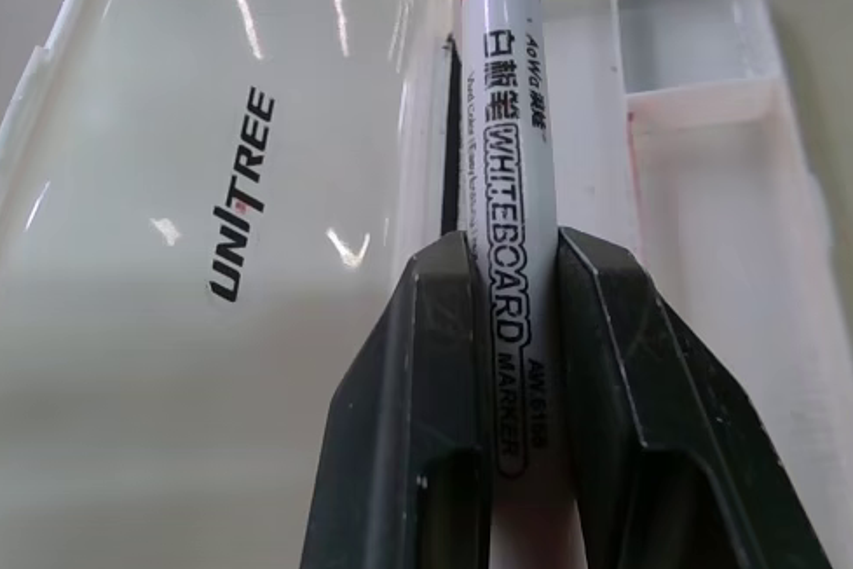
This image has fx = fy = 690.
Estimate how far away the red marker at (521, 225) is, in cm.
9.5
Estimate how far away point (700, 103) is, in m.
0.173
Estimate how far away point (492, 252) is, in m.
0.090
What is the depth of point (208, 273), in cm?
14.2
